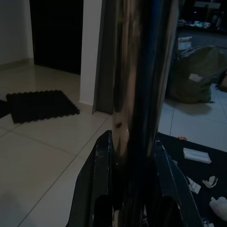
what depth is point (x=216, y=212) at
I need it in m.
Maybe 0.798 metres.
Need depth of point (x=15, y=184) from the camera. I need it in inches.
Estimated at 33.7 inches.
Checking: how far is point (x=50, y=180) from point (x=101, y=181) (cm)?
Close to 93.4 centimetres.
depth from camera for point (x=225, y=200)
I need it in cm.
82.7 centimetres.
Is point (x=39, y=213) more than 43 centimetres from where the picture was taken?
Yes.
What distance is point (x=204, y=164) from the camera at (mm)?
About 1108 millimetres.
